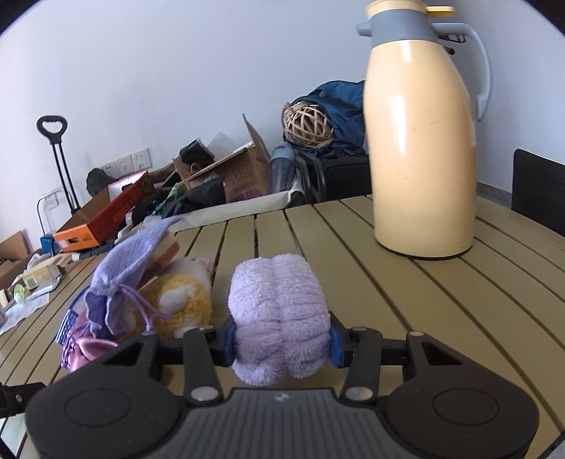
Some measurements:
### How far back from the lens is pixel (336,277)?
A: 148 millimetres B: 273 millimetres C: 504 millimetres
B: 273 millimetres

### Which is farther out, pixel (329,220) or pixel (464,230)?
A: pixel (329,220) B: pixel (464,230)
A: pixel (329,220)

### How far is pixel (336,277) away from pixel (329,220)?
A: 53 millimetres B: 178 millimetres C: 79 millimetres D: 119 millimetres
B: 178 millimetres

